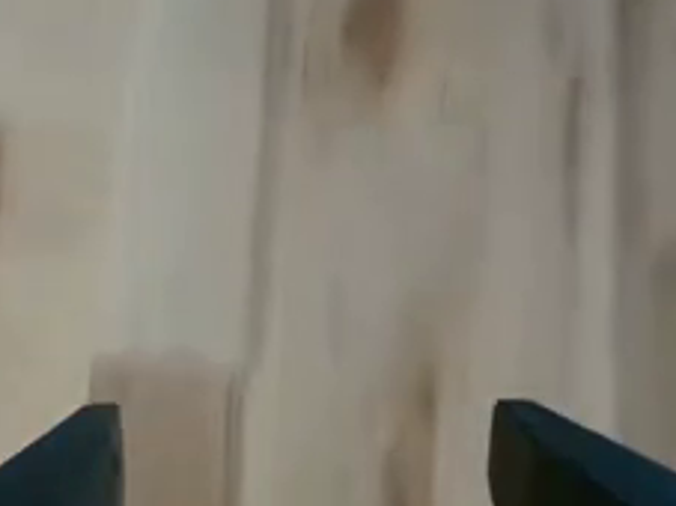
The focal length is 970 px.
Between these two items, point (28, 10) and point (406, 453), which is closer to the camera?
point (406, 453)

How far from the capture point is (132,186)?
0.257m

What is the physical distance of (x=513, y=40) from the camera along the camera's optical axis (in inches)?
10.85

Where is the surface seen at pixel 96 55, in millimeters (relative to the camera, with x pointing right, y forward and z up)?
(-69, 268, 56)

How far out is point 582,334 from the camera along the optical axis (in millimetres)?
253

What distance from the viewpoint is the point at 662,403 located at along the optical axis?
24.9 centimetres

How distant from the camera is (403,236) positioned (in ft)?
0.845

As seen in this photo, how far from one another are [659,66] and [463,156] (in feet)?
0.199

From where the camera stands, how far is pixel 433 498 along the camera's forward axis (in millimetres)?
238

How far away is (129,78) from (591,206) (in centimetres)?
13.0

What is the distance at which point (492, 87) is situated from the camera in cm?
27.1

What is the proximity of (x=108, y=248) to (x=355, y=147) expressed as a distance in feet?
0.236

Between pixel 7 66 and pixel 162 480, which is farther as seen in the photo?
pixel 7 66

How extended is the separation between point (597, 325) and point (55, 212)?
0.475ft

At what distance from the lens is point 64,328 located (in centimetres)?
24.5

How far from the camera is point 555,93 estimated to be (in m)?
0.272

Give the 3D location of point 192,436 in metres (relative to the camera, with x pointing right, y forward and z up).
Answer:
(-0.037, 0.239, -0.046)

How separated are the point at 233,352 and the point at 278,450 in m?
0.027

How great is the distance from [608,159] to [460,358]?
69 mm

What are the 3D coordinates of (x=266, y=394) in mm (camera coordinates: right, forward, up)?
(-19, 243, -36)
